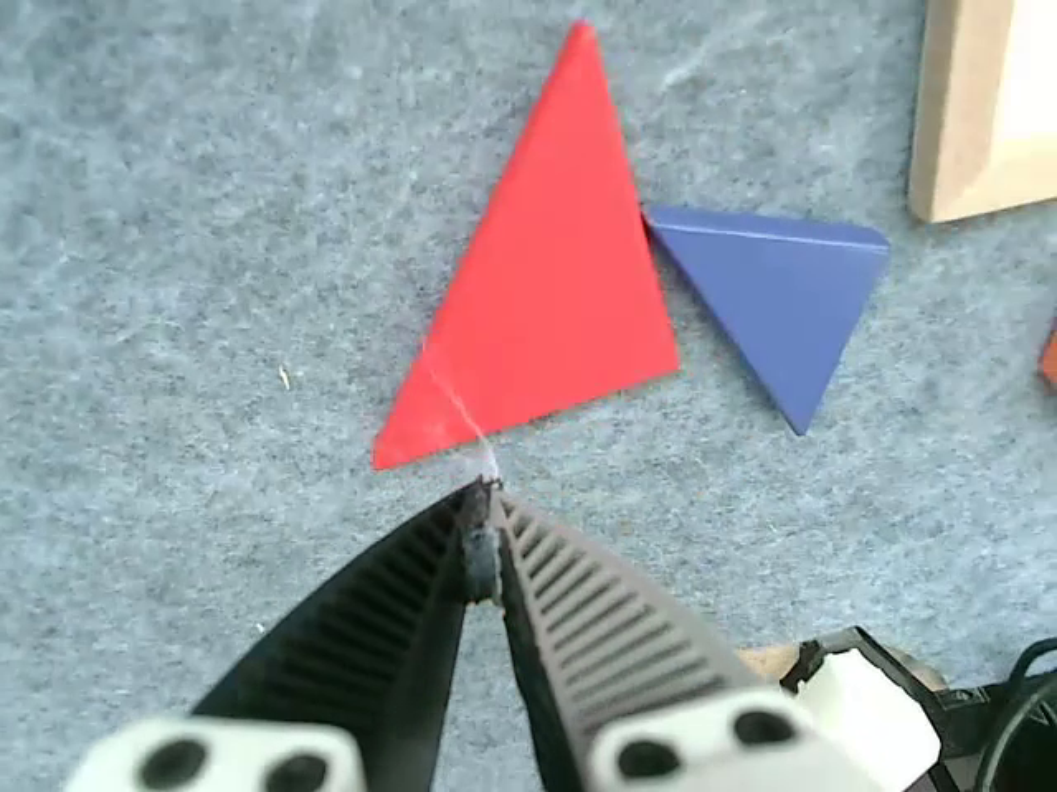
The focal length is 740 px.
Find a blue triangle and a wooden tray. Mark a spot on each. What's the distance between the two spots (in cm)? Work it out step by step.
Blue triangle: pixel (777, 297), depth ≈ 14.4 cm
Wooden tray: pixel (975, 116), depth ≈ 12.7 cm
Gap in the image plane ≈ 4.0 cm
Depth gap = 14.4 - 12.7 = 1.7 cm
Distance = sqrt(gap in the image plane^2 + depth gap^2) = sqrt(4.0^2 + 1.7^2) = 4.3 cm
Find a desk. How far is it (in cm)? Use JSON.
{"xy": [167, 248], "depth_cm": 13.6}
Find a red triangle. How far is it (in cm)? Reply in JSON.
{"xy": [545, 297], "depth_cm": 14.0}
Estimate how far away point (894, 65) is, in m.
0.129
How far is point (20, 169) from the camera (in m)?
0.125
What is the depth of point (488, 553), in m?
0.120
